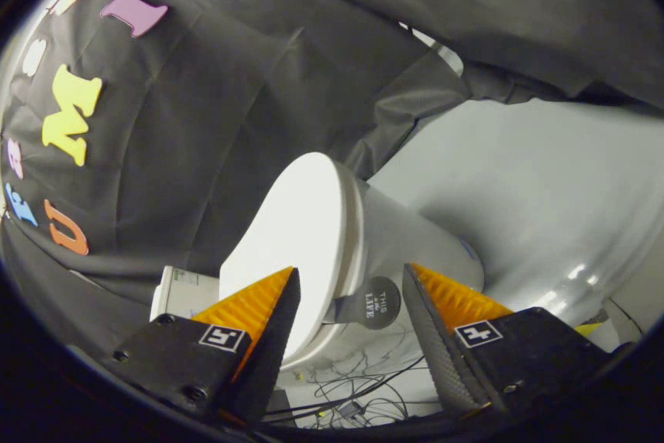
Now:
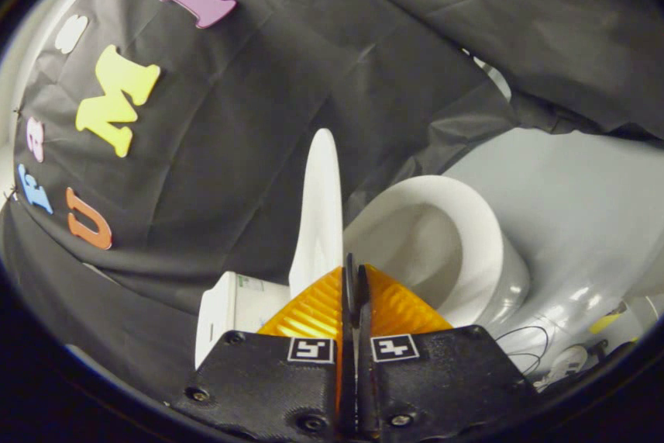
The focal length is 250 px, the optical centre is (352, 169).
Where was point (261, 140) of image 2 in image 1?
[200, 136]
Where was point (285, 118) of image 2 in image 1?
[220, 112]
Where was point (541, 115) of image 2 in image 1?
[495, 85]
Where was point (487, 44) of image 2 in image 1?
[409, 9]
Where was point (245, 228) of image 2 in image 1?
[201, 225]
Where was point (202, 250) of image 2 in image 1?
[166, 249]
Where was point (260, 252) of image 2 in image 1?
[218, 247]
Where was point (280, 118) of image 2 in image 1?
[215, 113]
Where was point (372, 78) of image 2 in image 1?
[304, 63]
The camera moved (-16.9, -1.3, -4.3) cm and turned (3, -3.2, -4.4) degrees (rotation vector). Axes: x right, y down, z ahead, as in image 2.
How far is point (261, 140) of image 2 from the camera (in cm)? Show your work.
In image 1: (200, 136)
Lens distortion: too large to triangulate
Estimated depth ≈ 86.8 cm
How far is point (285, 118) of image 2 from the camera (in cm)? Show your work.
In image 1: (220, 112)
Lens distortion: too large to triangulate
Estimated depth ≈ 87.4 cm
